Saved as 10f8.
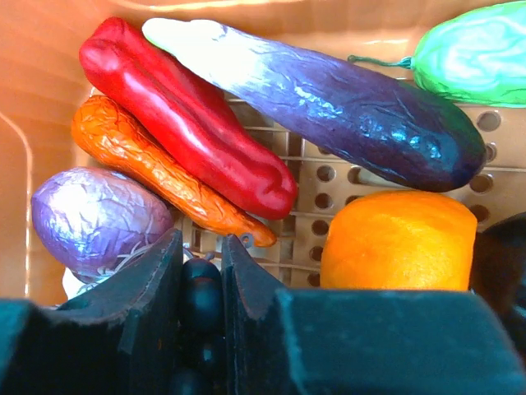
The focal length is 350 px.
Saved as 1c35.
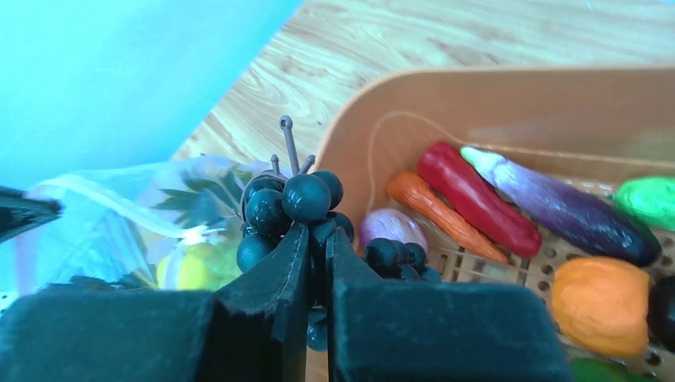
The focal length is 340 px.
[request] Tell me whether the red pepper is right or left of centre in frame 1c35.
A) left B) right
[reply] B
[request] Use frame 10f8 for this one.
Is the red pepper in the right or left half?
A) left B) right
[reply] A
